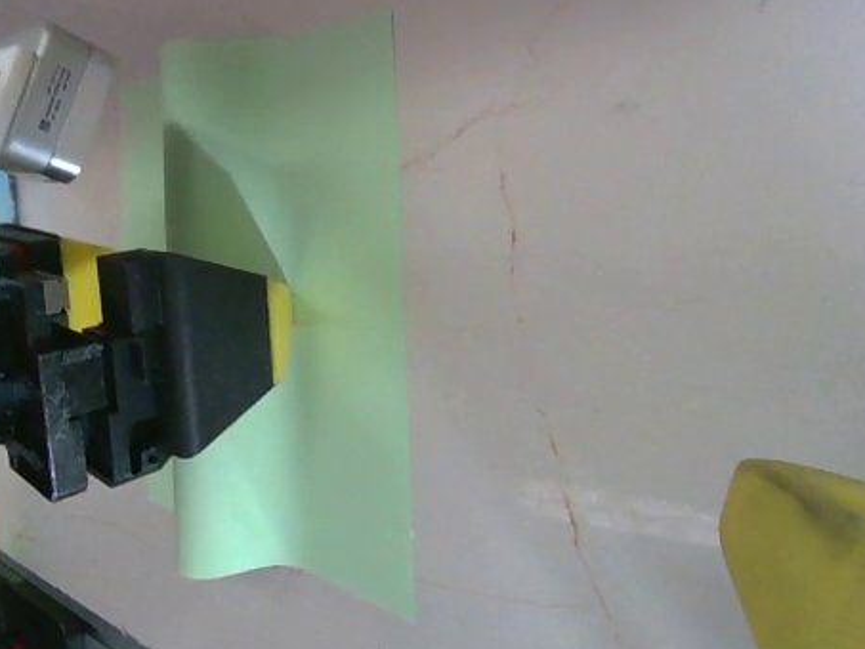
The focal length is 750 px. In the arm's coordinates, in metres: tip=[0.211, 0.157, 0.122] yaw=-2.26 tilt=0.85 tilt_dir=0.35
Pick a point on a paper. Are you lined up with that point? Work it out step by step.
Paper: pixel (279, 157)
Going straight down, the gripper lands at: (690, 352)
Offset right in the picture ≈ -0.145 m
Offset up in the picture ≈ 0.047 m
Picture right, in the arm's axes = (cos(yaw), sin(yaw)) = (cos(-2.26), sin(-2.26)) = (-0.636, -0.772)
Picture up, in the arm's axes = (-sin(yaw), cos(yaw)) = (0.772, -0.636)
Move = offset right × picture right + offset up × picture up = -0.145 × (-0.636, -0.772) + 0.047 × (0.772, -0.636) = (0.129, 0.082) m
Target = tip + move = (0.211, 0.157) + (0.129, 0.082) = (0.340, 0.239) m
Length of the move = √(0.129² + 0.082²) = 0.153 m
Lined up (within 0.02 m)? 0.153 ≥ 0.02, so no
